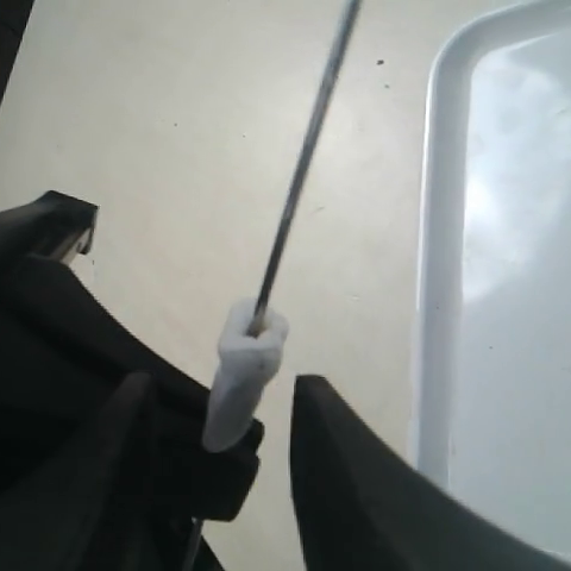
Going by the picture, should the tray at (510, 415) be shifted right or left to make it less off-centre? left
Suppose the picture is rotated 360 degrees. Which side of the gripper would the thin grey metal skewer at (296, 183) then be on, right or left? right
